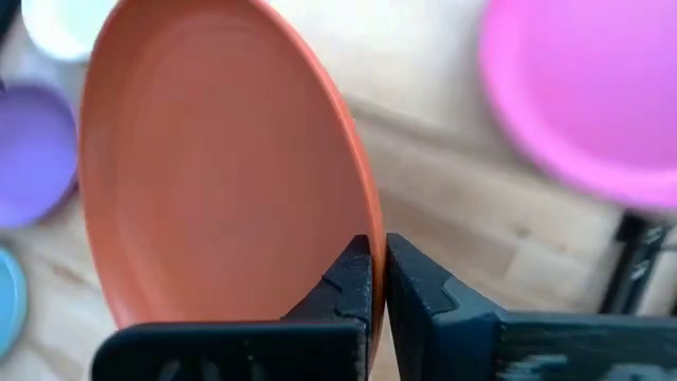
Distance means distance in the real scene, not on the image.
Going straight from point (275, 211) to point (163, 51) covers 9.1 cm.
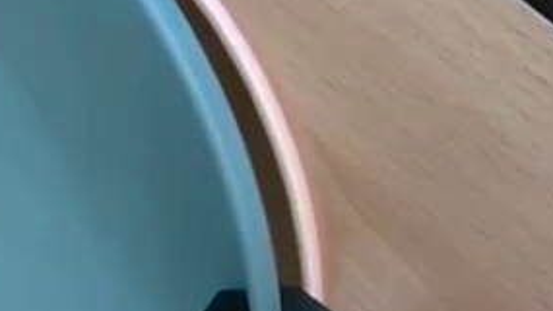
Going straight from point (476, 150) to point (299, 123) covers 3.9 cm.
